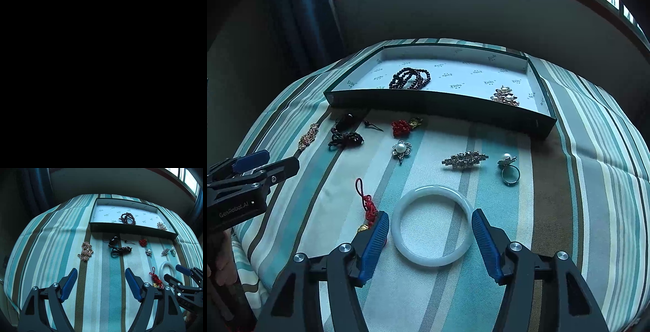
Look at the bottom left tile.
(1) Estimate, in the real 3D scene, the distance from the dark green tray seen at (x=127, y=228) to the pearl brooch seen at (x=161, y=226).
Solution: About 16.9 cm.
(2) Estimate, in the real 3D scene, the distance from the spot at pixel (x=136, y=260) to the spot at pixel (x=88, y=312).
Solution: About 15.5 cm.
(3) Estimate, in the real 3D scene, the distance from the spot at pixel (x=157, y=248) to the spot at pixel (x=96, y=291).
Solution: About 20.2 cm.
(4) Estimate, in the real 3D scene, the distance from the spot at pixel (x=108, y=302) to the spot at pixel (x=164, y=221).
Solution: About 39.7 cm.
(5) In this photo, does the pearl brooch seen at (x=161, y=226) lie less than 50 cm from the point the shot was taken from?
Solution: Yes.
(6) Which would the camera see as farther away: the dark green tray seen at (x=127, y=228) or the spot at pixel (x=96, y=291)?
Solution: The dark green tray seen at (x=127, y=228).
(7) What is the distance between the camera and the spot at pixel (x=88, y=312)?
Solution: About 11.2 cm.
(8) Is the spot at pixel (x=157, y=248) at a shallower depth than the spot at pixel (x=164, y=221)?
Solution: Yes.
